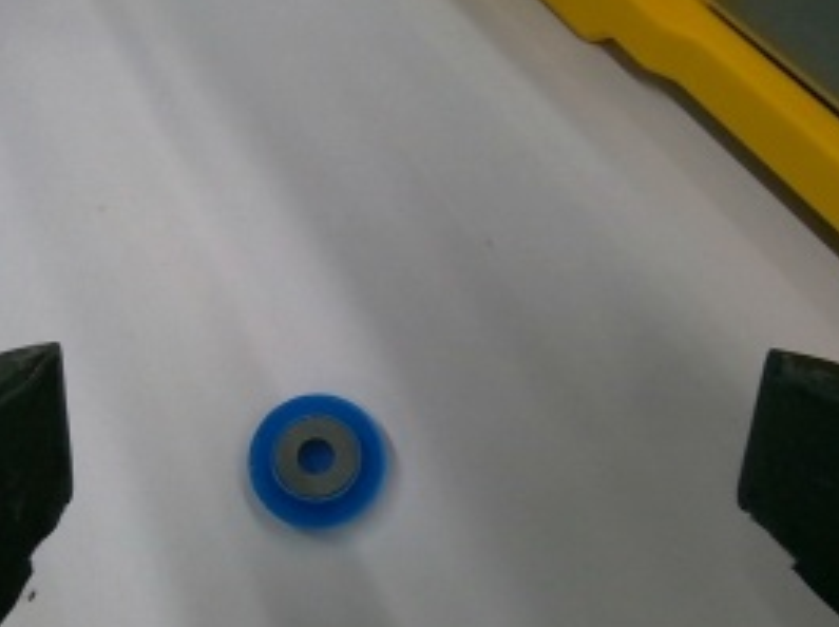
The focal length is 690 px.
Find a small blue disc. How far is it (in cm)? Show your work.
Position in the image: (318, 451)
Opposite edges: (251, 462), (384, 462)
Size in pixels = 384 - 251 = 133 px
Physical size ≈ 2.9 cm
Distance from the camera = focal length · physical size / size in pixels = 690 · 2.9 / 133 = 15.0 cm
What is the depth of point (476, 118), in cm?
20.1
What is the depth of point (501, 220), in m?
0.184
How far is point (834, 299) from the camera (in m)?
0.171
